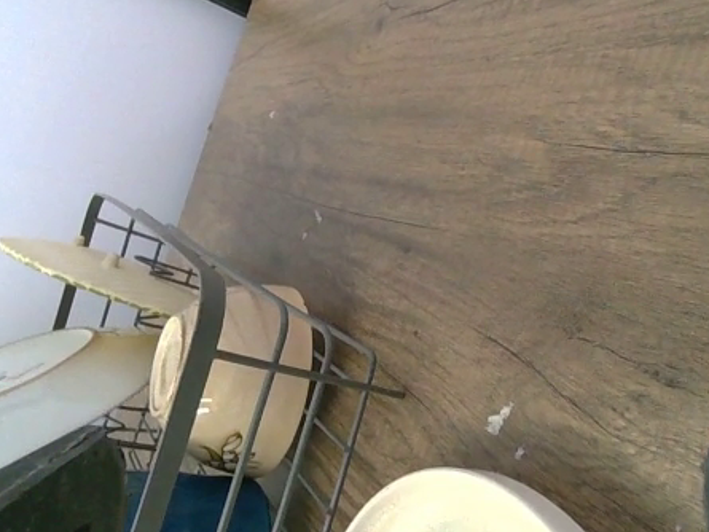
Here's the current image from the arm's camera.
### For the log: distance between pixel (583, 61) and pixel (225, 8)? I need it in inches.
26.1 inches

### Give the depth of pixel (348, 311) relative to the camera. I need it in inches.
14.8 inches

### Quick one: depth of pixel (583, 61)? I need it in inches.
10.1 inches

### depth from camera for pixel (191, 27)
I need it in inches.
31.5 inches

### Could you estimate how far pixel (225, 8) is from the camera? I need it in inches.
31.9 inches

### How far from pixel (67, 494) is pixel (348, 311)? I need it in inches.
11.6 inches

### how far away is pixel (67, 494) from the camera in this shot
I need it in inches.
3.3 inches

